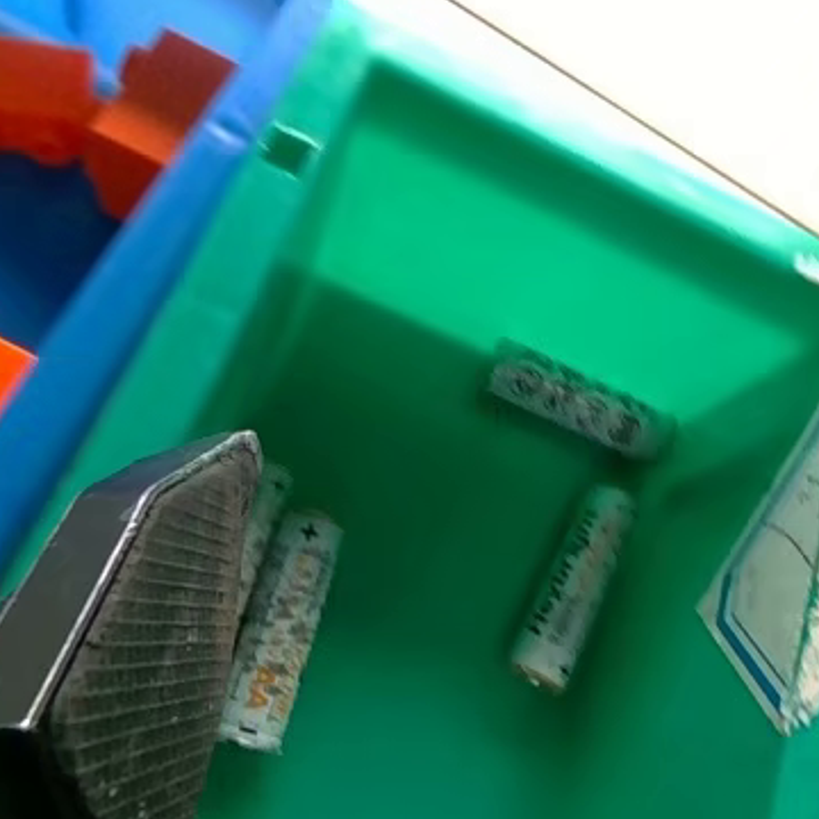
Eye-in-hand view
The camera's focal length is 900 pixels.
**Question:** What does the battery @ (569, 597) measure across?
**Answer:** About 1.3 cm.

**Question:** What is the length of the battery @ (569, 597) at its widest or tallest, whichever is longer?
**Answer:** About 4.9 cm.

**Question:** How far away does the battery @ (569, 597) sit from the point where this was shot?
**Answer:** About 20.4 cm.

